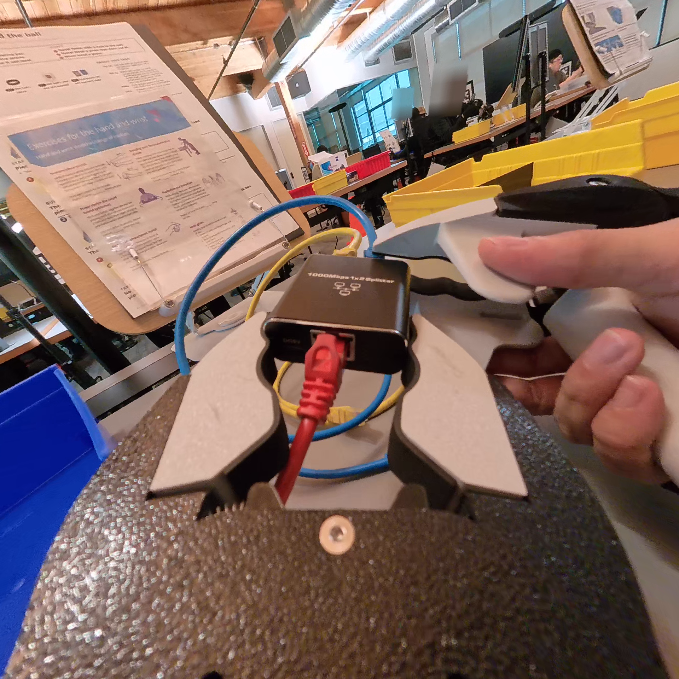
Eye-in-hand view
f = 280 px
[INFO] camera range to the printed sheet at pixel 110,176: 0.38 m
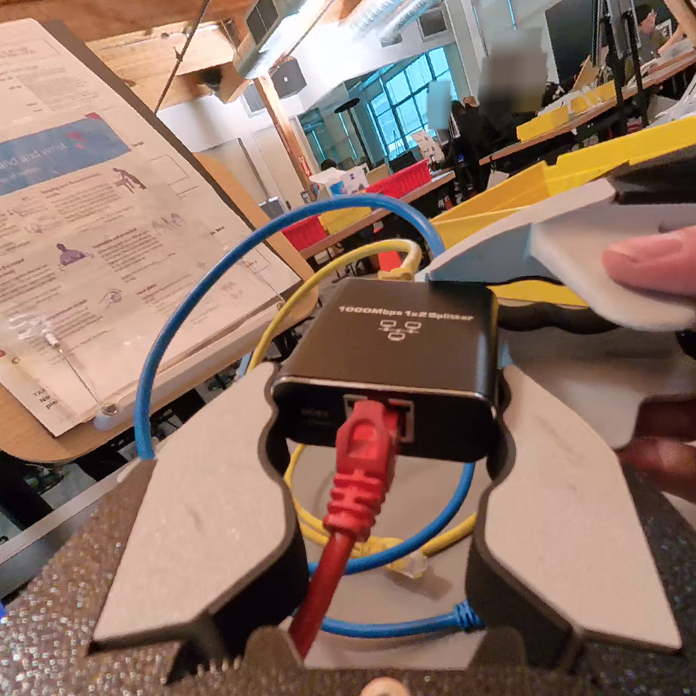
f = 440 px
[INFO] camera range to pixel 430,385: 0.10 m
